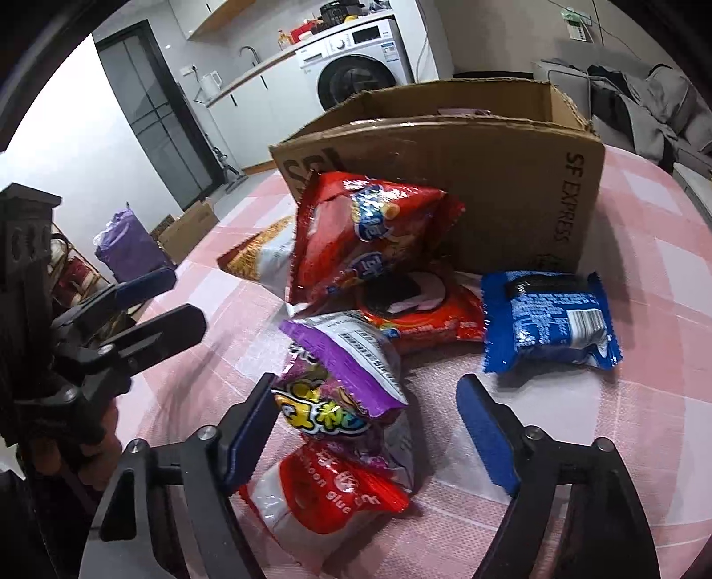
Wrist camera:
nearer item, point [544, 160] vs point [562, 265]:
point [544, 160]
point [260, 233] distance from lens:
0.200 meters
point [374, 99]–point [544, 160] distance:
0.249 meters
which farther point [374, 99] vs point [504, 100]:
point [374, 99]
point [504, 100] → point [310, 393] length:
0.305 meters
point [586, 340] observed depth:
0.107 meters
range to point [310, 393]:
0.099 meters
